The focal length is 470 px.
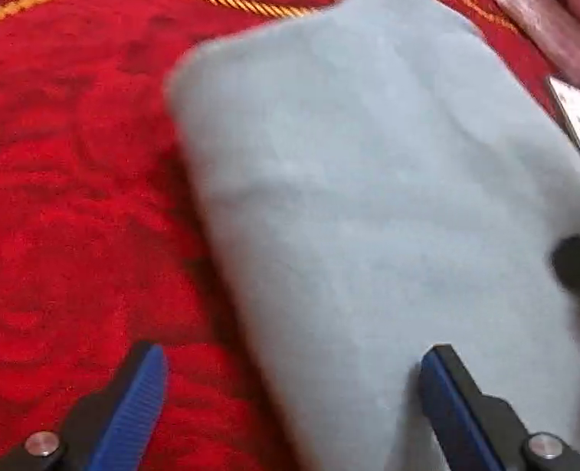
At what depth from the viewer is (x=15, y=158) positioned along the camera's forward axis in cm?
15.2

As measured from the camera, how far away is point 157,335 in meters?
0.15

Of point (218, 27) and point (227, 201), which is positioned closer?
point (227, 201)

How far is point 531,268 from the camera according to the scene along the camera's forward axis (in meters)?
0.14

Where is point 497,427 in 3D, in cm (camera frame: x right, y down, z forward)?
(4.2, 3.9, 8.2)

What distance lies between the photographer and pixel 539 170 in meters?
0.15

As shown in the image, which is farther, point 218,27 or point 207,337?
point 218,27

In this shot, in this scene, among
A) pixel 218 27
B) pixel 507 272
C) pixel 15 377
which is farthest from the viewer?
pixel 218 27

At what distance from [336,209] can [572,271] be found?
0.09m

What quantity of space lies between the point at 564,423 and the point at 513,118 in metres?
0.11

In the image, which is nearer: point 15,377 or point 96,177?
point 15,377

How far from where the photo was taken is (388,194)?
14.3 centimetres

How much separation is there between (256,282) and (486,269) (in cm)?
7.3

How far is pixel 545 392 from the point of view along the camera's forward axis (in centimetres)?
12.7

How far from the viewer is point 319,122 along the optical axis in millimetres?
149

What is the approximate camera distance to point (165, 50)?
20.3 centimetres

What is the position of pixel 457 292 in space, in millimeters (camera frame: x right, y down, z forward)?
(51, 17, 137)

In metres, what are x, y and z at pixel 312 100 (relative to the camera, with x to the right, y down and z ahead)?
(0.008, -0.045, 0.152)

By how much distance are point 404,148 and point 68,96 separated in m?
0.13

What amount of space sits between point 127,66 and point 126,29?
0.088ft

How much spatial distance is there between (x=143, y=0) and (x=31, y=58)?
7.2 centimetres

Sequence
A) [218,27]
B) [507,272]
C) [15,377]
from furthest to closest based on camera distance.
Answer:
[218,27] → [507,272] → [15,377]

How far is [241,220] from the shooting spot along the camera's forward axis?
14.1 cm
